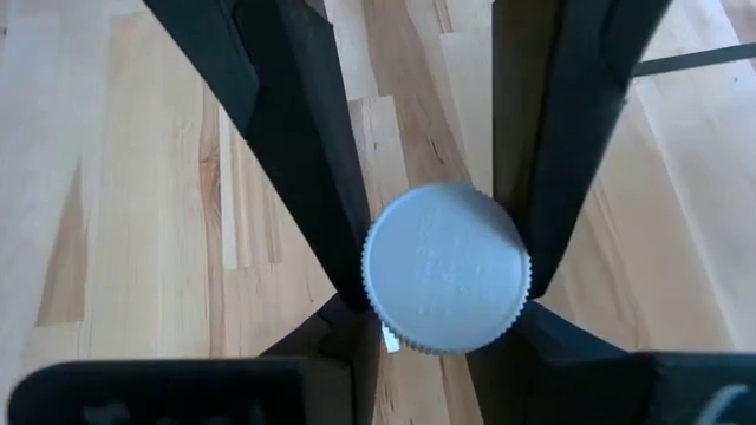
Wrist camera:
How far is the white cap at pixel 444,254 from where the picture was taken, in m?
Roughly 0.060 m from the viewpoint.
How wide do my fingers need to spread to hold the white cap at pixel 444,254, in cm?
Close to 2.6 cm.
